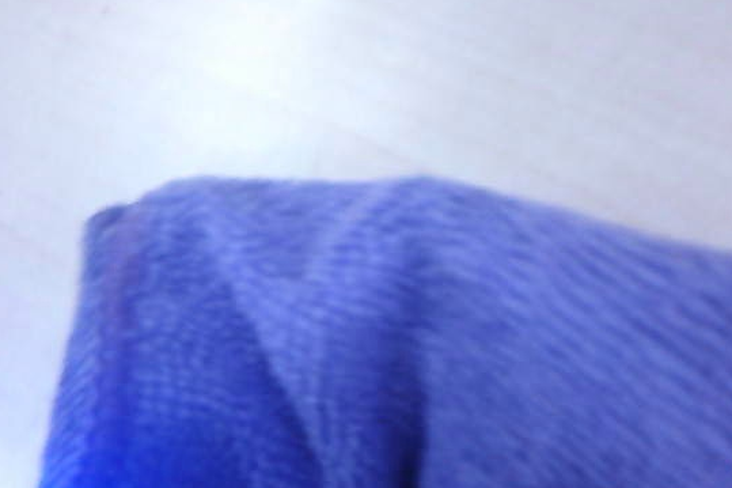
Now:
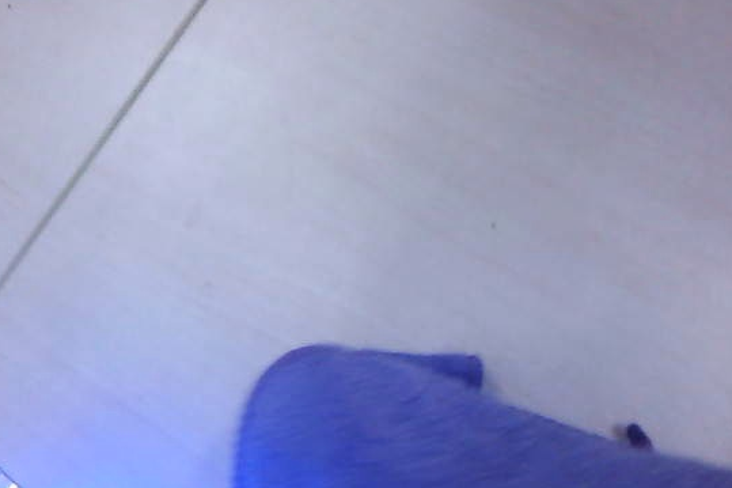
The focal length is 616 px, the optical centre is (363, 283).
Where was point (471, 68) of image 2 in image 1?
out of view
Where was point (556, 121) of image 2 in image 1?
out of view
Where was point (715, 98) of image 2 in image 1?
out of view
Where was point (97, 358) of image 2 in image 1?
out of view
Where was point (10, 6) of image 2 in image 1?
out of view
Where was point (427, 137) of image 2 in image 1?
out of view
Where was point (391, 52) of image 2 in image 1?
out of view
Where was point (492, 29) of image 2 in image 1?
out of view
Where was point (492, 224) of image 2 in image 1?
out of view
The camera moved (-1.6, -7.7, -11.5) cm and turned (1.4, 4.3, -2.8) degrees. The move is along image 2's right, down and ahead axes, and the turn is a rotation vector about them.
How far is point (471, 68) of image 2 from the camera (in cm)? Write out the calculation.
Same point in image 1: out of view, so can't triangulate
Estimated depth ≈ 24.8 cm
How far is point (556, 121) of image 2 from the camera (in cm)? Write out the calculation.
Same point in image 1: out of view, so can't triangulate
Estimated depth ≈ 23.8 cm
